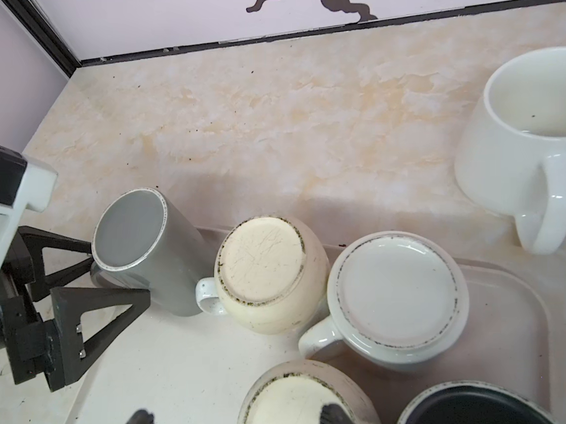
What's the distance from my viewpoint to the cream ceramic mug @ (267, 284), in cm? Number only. 23.0
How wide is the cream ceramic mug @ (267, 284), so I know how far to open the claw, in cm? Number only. 8.3
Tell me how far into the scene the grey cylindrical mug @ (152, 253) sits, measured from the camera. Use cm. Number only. 25.6
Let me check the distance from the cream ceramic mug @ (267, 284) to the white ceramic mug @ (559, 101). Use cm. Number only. 27.1
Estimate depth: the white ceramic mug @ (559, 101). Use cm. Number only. 26.1
